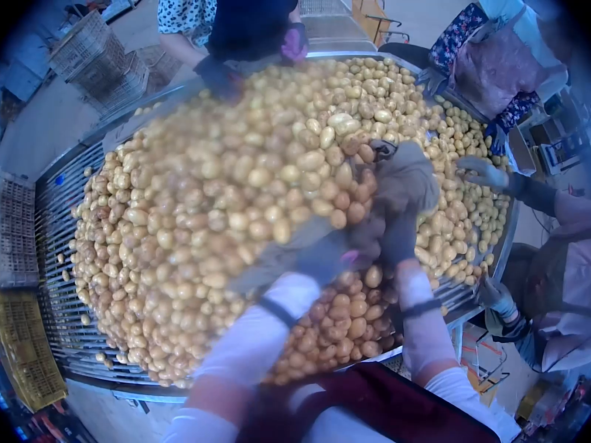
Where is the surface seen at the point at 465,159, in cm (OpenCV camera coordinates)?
(57.9, -21.7, 59.4)

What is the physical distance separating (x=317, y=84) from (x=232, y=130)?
298 millimetres

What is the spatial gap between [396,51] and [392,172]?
0.656 metres

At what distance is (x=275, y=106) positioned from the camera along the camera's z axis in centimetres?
51.9

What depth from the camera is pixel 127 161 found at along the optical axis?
43.9cm

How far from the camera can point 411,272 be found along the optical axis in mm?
406

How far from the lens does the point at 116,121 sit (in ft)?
1.883

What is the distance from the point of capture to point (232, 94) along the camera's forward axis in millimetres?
528

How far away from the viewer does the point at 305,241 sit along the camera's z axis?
44.6cm

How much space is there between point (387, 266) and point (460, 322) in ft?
1.079

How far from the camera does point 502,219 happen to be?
560 mm

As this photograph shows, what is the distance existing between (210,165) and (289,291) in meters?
0.285

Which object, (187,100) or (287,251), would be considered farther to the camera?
(187,100)

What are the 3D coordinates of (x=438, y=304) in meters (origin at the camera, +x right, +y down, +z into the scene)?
(0.274, 0.157, 0.351)

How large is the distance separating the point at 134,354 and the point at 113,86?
5.477 ft

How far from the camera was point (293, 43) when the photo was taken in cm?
51.8

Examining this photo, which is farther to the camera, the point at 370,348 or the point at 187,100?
the point at 187,100

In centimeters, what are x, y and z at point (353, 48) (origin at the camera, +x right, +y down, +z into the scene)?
(30.3, -91.6, 91.0)

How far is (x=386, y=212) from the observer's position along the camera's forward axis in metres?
0.475

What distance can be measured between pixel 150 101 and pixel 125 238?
1.579ft
